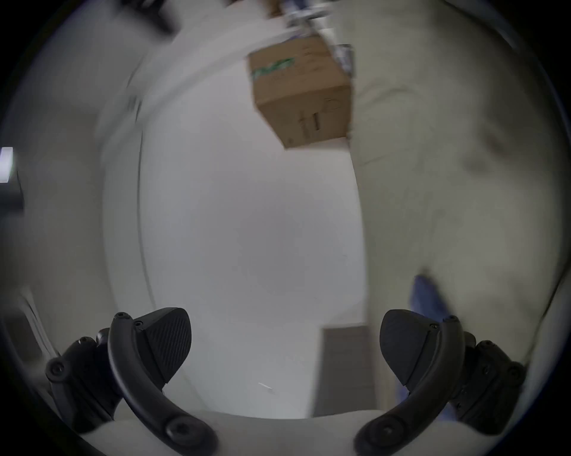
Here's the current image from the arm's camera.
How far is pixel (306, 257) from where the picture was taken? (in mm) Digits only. 1263
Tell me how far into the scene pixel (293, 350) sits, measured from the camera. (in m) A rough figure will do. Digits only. 1.31
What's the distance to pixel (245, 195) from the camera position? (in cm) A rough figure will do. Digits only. 132
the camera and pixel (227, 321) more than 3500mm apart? No.
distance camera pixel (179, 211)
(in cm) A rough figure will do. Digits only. 146
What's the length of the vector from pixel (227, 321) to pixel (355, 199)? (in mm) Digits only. 1590
